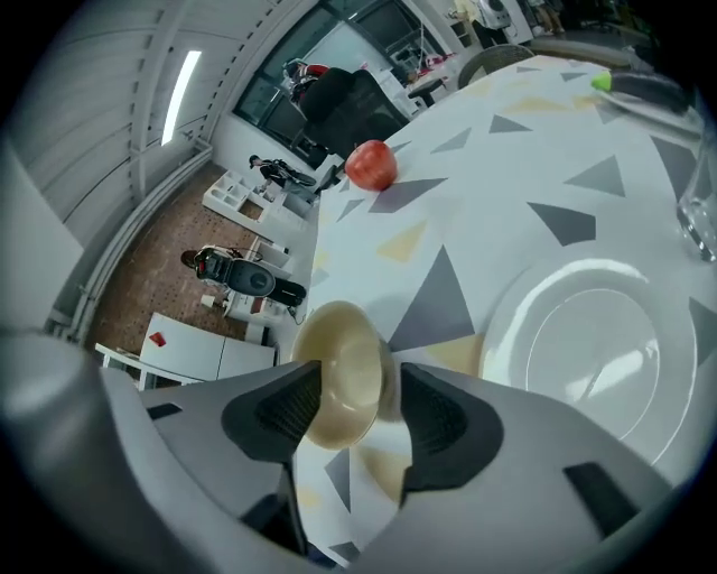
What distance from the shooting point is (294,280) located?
8.042ft

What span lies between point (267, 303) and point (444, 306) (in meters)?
2.42

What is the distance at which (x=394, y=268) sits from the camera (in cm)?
18.2

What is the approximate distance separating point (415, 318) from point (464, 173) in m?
0.17

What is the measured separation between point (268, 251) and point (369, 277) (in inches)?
113.65

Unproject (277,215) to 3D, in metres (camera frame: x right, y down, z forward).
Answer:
(-1.509, -1.178, 2.783)

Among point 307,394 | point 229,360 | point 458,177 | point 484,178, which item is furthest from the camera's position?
point 229,360

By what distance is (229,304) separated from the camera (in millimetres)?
1953

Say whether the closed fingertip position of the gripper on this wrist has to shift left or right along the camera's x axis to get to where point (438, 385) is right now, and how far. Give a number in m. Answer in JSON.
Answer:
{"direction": "right", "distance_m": 0.040}

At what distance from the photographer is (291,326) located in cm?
197.7

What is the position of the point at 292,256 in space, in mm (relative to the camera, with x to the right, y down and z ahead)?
(-1219, -446, 2915)

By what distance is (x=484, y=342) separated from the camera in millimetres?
97

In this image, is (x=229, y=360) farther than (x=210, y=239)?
No

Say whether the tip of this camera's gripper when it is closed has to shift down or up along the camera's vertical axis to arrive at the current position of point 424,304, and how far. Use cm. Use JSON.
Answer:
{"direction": "up", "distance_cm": 3.3}

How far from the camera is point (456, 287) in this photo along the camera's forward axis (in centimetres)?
12.7

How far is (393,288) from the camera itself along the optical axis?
172 mm

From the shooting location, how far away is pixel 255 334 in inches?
90.52

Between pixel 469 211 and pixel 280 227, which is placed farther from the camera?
pixel 280 227

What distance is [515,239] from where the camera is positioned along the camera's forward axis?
0.338 feet

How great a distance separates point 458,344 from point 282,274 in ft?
9.42

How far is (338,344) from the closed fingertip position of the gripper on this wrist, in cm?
4.0

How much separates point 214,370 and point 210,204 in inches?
109.05

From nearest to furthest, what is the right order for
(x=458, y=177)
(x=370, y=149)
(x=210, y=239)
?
(x=458, y=177) < (x=370, y=149) < (x=210, y=239)

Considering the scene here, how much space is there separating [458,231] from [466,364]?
11.5 centimetres

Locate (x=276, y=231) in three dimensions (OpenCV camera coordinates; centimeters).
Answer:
(-161.2, -94.2, 297.5)

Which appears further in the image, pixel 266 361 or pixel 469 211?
pixel 266 361

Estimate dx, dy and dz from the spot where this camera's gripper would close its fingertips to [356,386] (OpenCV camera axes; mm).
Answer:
(4, 37, 25)
